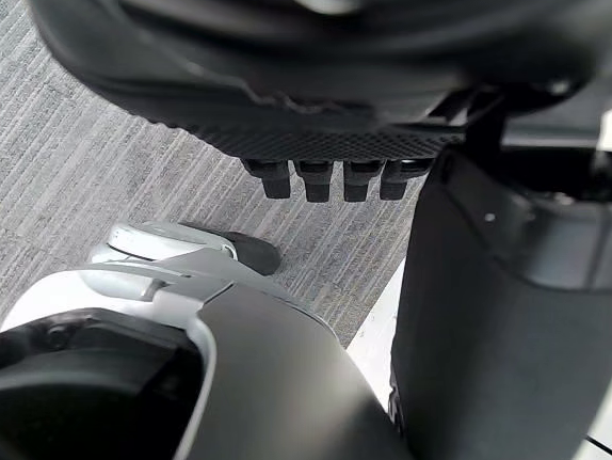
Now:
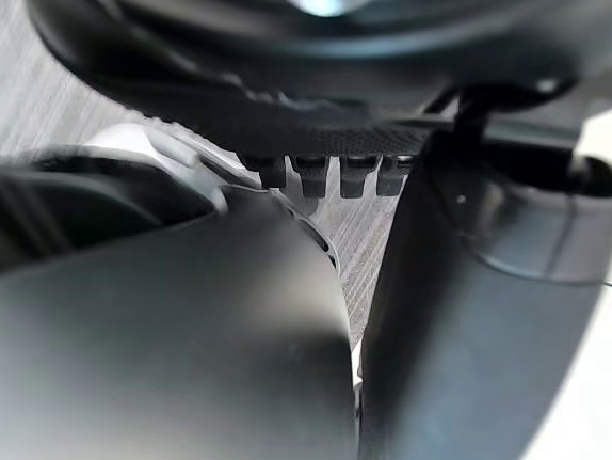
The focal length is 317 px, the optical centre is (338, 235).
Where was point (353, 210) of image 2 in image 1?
[307, 278]
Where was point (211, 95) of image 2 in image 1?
on the gripper
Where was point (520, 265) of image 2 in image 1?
moved
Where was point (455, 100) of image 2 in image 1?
on the gripper
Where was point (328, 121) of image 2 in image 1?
on the gripper
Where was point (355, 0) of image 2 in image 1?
moved
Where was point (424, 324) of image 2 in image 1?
on the gripper
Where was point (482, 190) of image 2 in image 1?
on the gripper
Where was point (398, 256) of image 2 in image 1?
on the gripper
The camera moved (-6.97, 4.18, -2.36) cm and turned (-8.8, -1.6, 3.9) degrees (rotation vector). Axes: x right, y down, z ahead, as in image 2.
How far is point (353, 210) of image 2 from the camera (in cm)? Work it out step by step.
Same point in image 1: (307, 278)
Lens distortion: small
With the camera's turn undone = (307, 278) rotated by (8.8, 1.6, -3.9) degrees = (317, 231)
Shift in x = 317 − 353 = -36 px
Pixels from centre = 317 − 338 = -21 px
Depth = (focal length × move right − pixels from centre × move ahead) ÷ shift = (317 × (-6.97) − (-21) × (-2.36)) ÷ (-36) = (-2209.49 − 49.56) ÷ (-36) = -2259.05 ÷ (-36) = 62.8 cm
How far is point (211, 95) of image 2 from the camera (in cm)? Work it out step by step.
Same point in image 1: it moves with the camera, so can't triangulate
Depth ≈ 5.4 cm
